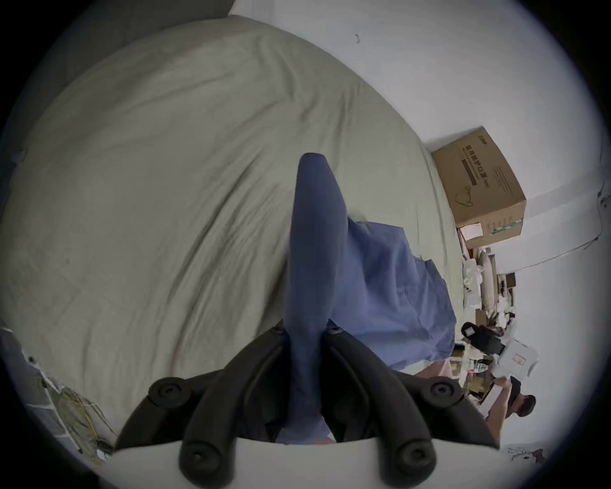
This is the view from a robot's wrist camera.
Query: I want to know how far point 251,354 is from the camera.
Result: 68 mm
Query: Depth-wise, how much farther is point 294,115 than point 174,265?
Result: 118 mm
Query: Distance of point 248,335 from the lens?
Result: 136 mm
